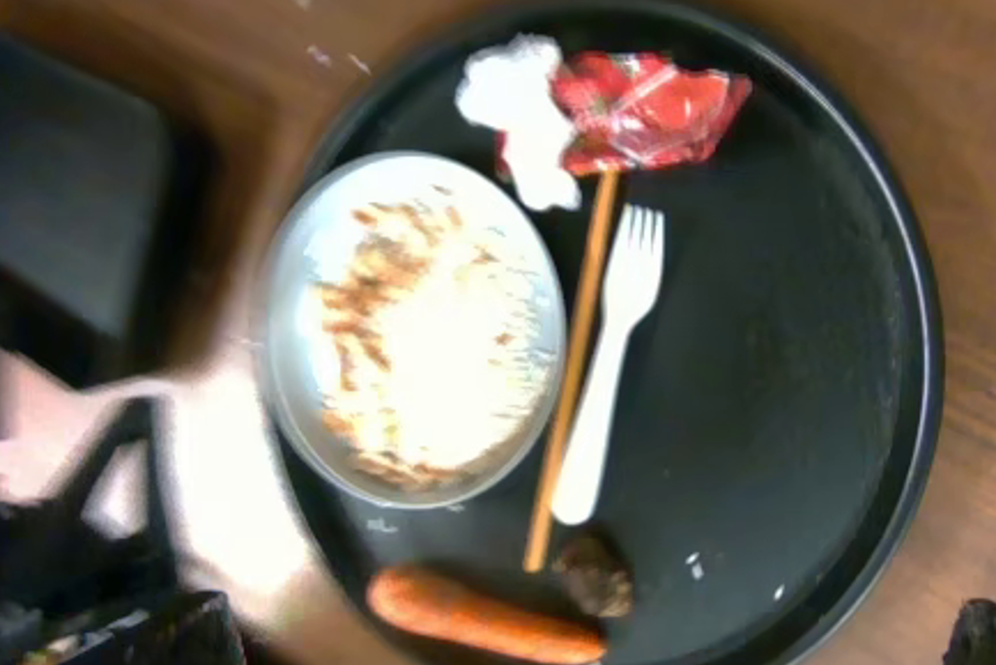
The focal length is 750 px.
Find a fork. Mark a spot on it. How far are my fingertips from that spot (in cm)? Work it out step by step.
Where the fingertips would meet: pixel (589, 635), depth ≈ 9.5 cm
Fork: pixel (636, 261), depth ≈ 36.6 cm
Forward = object depth - fingertip depth = 36.6 - 9.5 = 27.1 cm
Right of the fingertips ≈ 2.2 cm
Down from the fingertips ≈ -8.4 cm
Total distance = √(forward² + right² + down²) = √(27.1² + 2.2² + (-8.4)²) = 28.5 cm
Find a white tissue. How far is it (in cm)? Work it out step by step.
Location: (502, 95)
Edge pixels: (502, 46), (531, 207)
Span in pixels = √((531 - 502)² + (207 - 46)²) = 164 px
Real span ≈ 7.8 cm
Distance from the camera = focal length × real span / span in pixels = 750 × 7.8 / 164 = 35.7 cm
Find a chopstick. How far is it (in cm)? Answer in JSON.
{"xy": [601, 226], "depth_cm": 37.1}
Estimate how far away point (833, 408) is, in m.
0.340
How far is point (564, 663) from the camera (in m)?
0.389
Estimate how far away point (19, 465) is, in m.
0.548
